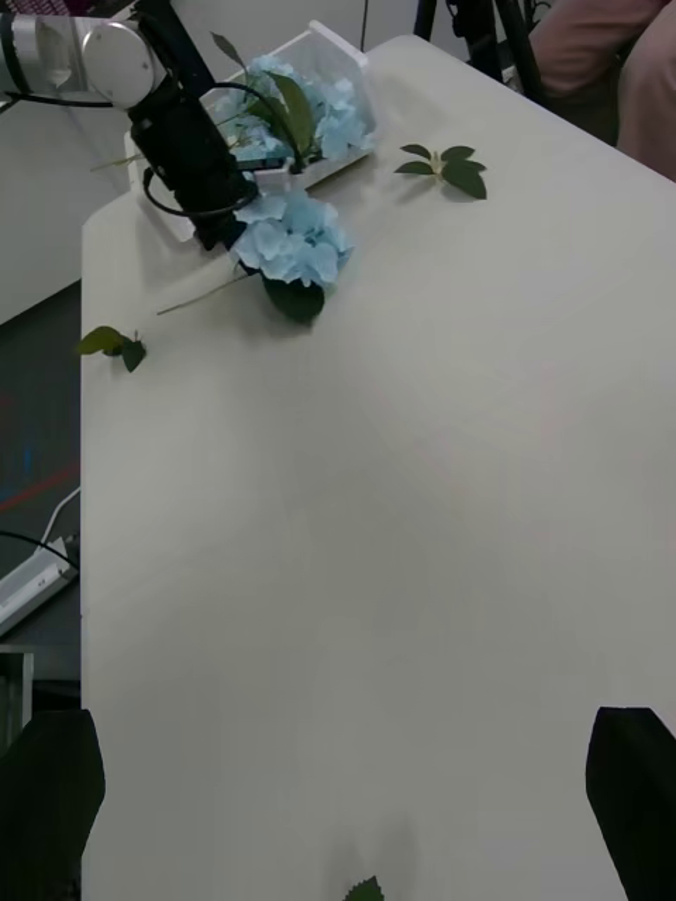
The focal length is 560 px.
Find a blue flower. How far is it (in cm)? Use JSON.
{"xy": [292, 235], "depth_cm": 65.5}
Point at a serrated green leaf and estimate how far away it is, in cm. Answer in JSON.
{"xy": [106, 339], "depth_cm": 75.6}
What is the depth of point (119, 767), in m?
0.44
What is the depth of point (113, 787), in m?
0.43
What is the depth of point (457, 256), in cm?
62.7
